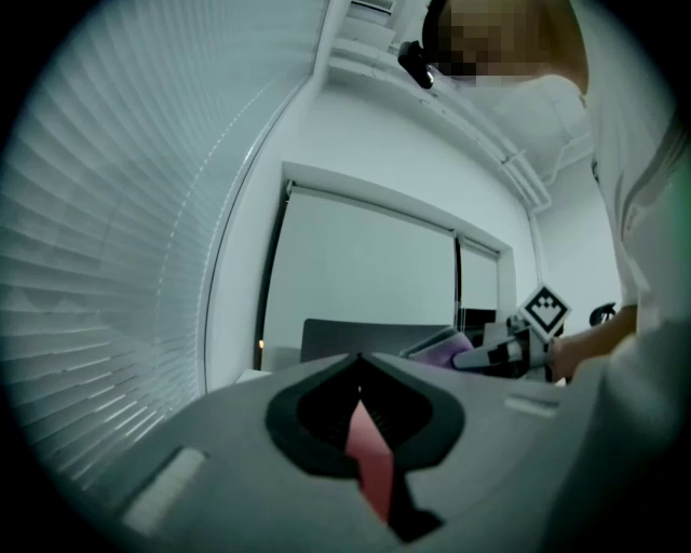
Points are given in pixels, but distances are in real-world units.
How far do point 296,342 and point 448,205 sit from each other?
4.796 ft

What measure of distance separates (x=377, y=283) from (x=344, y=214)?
0.50 metres

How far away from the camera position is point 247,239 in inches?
22.82

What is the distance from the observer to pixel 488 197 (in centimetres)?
145.3

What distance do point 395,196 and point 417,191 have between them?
7.45 inches

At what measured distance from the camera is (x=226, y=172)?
1.185 ft

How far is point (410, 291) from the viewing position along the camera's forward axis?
1.08m

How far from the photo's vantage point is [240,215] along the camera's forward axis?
0.47m

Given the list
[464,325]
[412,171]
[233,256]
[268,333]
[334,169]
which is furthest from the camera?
[464,325]

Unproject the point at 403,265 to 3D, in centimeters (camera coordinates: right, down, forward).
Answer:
(36.6, -7.0, 109.6)

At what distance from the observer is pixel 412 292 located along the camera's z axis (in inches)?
42.59

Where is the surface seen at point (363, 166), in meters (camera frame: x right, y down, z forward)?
(0.085, -0.721, 0.964)

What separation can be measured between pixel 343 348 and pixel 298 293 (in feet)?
1.25

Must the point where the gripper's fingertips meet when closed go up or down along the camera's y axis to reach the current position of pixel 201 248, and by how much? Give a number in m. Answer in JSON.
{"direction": "up", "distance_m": 0.123}

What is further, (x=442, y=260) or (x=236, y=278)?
(x=442, y=260)

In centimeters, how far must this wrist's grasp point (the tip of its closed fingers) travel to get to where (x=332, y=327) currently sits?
59.8

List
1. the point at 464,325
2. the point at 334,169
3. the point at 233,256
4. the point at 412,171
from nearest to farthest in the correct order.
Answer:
the point at 233,256 < the point at 334,169 < the point at 412,171 < the point at 464,325

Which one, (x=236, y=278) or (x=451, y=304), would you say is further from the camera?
(x=451, y=304)

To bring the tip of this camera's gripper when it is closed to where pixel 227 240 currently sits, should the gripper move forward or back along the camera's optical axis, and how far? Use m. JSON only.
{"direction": "forward", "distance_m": 0.314}

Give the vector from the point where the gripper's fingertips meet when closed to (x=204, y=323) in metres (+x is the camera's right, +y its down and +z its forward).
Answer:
(-0.415, 0.081, 0.245)

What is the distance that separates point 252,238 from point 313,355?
0.56 metres

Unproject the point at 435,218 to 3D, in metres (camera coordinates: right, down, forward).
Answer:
(0.691, -0.460, 1.197)

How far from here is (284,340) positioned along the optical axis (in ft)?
2.58

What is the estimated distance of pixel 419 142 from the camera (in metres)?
1.24

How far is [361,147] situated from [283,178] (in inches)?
23.60

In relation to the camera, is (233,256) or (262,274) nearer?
(233,256)

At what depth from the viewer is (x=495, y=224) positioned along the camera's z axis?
1370 millimetres
